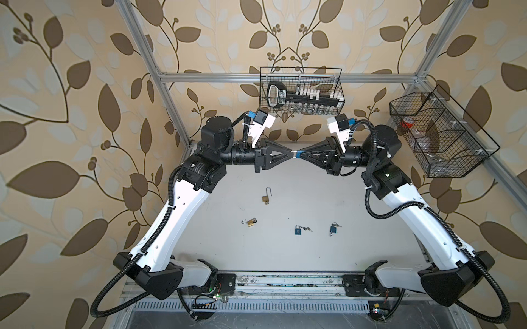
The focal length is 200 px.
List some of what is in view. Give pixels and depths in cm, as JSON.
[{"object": "open brass padlock", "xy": [265, 199], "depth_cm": 98.2}, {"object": "black socket tool set", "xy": [307, 102], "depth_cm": 87.4}, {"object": "small brass padlock", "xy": [250, 223], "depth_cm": 90.4}]
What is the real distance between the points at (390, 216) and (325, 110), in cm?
56.2
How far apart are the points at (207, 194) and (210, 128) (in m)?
0.145
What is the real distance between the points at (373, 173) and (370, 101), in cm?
70.5
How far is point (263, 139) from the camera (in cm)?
52.6
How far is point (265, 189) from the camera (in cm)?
102.1
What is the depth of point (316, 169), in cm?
54.6
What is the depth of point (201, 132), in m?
0.431
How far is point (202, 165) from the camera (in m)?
0.441
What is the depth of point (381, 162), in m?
0.489
